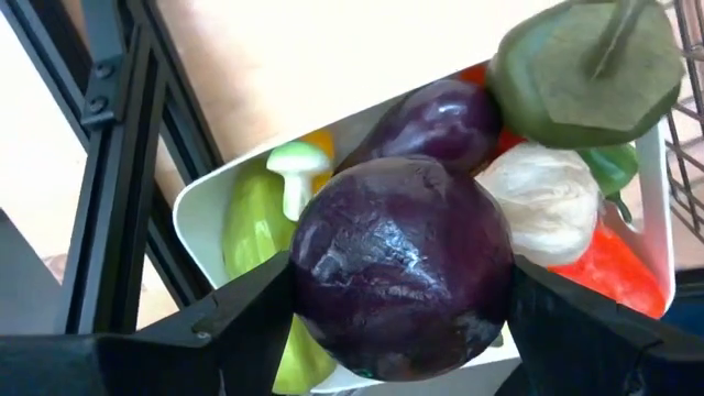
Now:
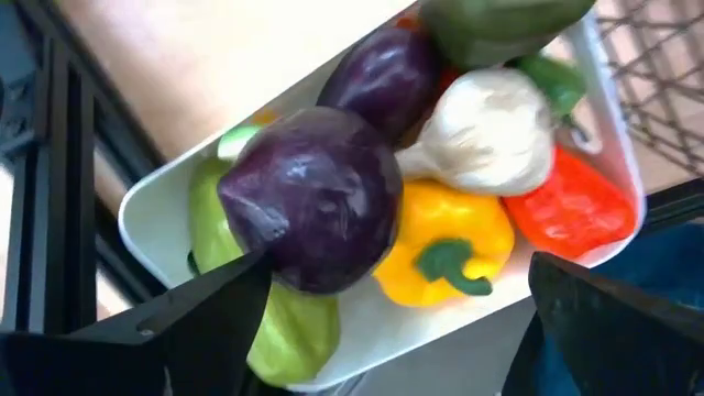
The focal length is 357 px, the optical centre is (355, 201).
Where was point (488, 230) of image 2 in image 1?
hidden
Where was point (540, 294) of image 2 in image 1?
on the gripper
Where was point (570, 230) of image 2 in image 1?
hidden
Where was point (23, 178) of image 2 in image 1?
[97, 153]
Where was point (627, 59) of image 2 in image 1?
[684, 138]
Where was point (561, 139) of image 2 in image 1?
[603, 212]
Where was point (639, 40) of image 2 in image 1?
out of view
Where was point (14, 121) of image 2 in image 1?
[98, 101]
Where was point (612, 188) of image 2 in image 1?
[644, 273]
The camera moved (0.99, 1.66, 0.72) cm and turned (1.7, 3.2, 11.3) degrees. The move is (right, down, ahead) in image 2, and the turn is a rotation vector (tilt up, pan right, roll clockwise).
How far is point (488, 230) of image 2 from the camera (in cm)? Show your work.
Match in image 1: hidden, so can't triangulate
Depth by eye ≈ 15.8 cm
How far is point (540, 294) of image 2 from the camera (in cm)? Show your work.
Match in image 1: it moves with the camera, so can't triangulate
Depth by eye ≈ 9.0 cm
